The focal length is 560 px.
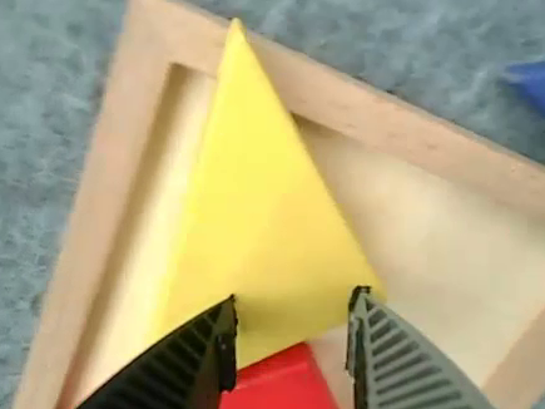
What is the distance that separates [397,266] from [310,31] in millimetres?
56

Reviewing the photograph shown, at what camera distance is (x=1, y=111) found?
0.11m

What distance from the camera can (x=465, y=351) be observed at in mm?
143

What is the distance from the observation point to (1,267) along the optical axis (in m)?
0.13

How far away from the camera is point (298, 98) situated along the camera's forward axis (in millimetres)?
106

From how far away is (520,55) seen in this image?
0.11 metres

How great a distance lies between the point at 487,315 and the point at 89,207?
0.10m

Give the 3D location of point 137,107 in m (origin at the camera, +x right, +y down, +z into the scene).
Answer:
(-0.025, -0.018, 0.106)

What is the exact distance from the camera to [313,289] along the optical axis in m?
0.12

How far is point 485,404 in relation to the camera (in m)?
0.09

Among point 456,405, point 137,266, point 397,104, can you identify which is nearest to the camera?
point 456,405

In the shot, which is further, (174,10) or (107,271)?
(107,271)

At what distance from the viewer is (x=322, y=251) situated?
0.386 feet

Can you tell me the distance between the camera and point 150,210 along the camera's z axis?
0.401 feet

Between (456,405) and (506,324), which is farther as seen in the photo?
(506,324)

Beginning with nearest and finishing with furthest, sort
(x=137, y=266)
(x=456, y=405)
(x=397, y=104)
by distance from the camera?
(x=456, y=405) → (x=397, y=104) → (x=137, y=266)

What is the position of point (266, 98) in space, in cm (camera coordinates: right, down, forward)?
(-0.1, -1.9, 10.2)

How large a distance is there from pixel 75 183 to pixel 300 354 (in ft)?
0.21

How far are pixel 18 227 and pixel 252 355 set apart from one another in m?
0.06

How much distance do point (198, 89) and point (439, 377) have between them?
0.225 feet

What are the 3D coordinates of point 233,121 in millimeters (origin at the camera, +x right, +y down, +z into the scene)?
(-7, -15, 103)

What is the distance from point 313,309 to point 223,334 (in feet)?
0.08

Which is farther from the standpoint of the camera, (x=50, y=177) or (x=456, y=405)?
(x=50, y=177)
